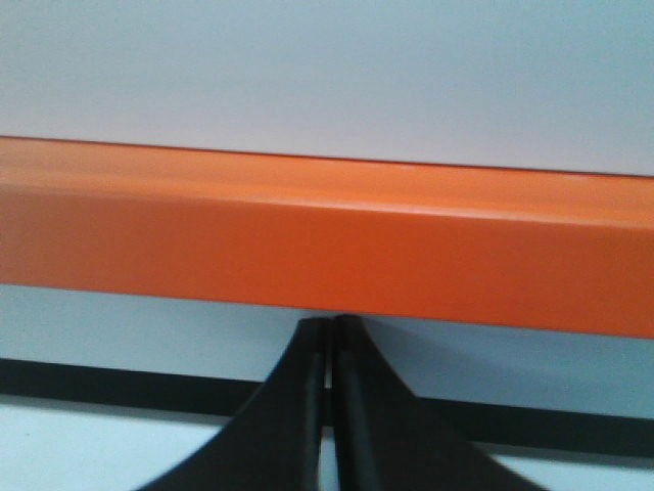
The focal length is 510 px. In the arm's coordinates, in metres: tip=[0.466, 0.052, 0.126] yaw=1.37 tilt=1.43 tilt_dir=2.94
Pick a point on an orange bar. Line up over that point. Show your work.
Orange bar: at (327, 240)
Going straight down, the gripper lands at: (328, 355)
Gap right in the image ~ -0.002 m
Gap up in the image ~ -0.015 m (measured in the arm's xy plane; from this camera angle, the point appears above the landing spot)
Image right, in the arm's axes = (cos(yaw), sin(yaw)) = (cos(1.37), sin(1.37)) = (0.199, 0.980)
Image up, in the arm's axes = (-sin(yaw), cos(yaw)) = (-0.980, 0.199)
Move = gap right * image right + gap up * image up = -0.002 * (0.199, 0.980) + (-0.015) * (-0.980, 0.199) = (0.014, -0.005) m
Target = tip + move = (0.466, 0.052) + (0.014, -0.005) = (0.480, 0.047) m
Length of the move = sqrt(0.014**2 + (-0.005)**2) = 0.015 m
Lined up already (within 0.02 m)? 0.015 < 0.02, so yes
